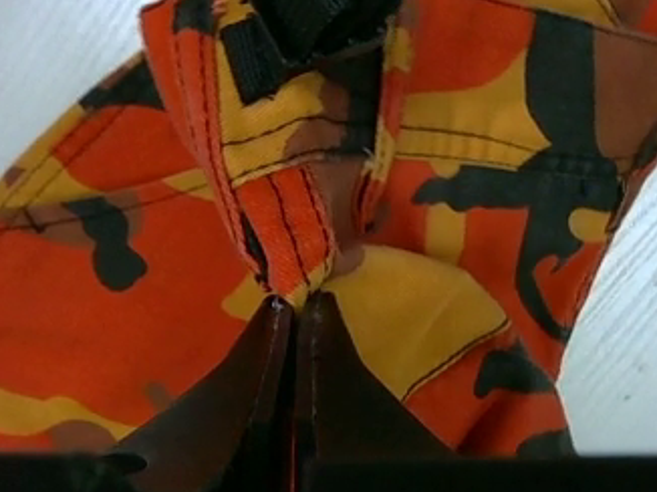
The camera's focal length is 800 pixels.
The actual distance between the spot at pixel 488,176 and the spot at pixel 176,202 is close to 113 mm.
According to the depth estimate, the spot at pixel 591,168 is 273 mm from the camera.
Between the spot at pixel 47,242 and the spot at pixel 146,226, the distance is 39 mm.
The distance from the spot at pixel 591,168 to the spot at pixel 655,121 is 27 mm.
